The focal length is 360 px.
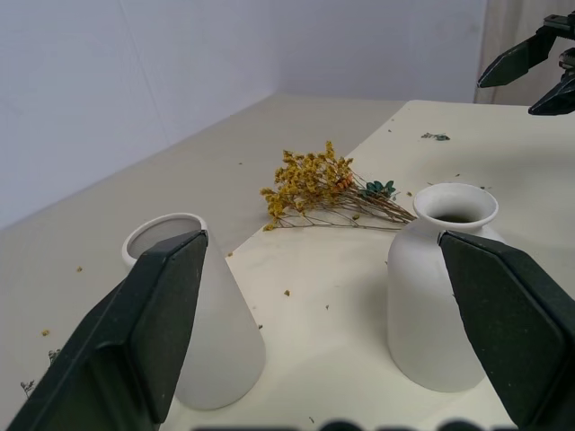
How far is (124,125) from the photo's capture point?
2.231ft

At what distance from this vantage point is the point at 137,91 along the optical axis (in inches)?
26.97

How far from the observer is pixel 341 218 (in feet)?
1.462

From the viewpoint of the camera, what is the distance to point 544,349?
0.062 meters

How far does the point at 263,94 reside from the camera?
95.2 cm

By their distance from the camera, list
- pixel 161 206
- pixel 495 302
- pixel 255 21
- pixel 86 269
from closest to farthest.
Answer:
pixel 495 302 < pixel 86 269 < pixel 161 206 < pixel 255 21

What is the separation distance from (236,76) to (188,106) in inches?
6.37

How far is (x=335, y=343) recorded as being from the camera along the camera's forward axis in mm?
293

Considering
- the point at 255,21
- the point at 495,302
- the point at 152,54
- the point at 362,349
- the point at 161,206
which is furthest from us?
the point at 255,21

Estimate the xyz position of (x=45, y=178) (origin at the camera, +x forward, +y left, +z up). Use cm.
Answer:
(59.2, 40.9, 6.6)

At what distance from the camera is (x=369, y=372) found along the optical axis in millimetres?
269

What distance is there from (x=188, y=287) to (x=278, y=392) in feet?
0.704

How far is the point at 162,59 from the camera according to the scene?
708mm

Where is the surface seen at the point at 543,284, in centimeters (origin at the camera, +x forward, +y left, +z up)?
(6.7, -4.9, -1.3)

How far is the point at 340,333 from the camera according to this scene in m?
0.301

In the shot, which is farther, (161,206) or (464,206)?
(161,206)

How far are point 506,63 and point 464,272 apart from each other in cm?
30.2

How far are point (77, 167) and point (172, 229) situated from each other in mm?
509

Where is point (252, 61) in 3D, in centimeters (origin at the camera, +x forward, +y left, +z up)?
(88.9, 8.9, 39.4)

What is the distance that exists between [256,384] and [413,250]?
161 mm

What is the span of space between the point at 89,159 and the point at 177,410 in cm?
53.5

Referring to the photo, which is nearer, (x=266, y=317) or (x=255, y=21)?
(x=266, y=317)

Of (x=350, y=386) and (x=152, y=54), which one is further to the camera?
(x=152, y=54)
